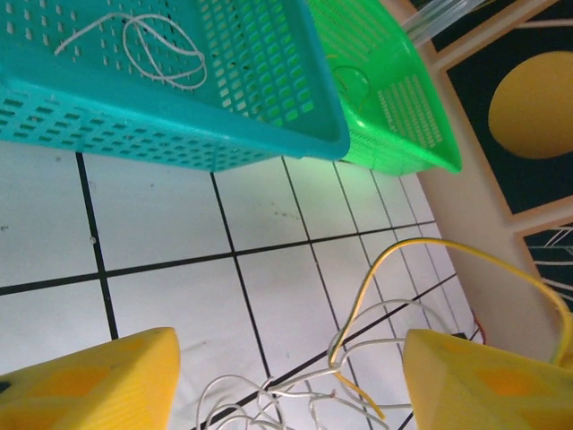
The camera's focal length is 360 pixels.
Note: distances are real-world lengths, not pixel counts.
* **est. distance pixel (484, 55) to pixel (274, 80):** 567 millimeters
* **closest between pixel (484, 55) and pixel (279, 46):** pixel (279, 46)
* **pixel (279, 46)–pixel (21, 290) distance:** 239 millimeters
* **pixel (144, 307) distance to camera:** 211 millimeters
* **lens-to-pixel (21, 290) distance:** 170 millimeters
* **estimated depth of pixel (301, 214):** 358 millimeters
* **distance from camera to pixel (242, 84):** 296 millimeters
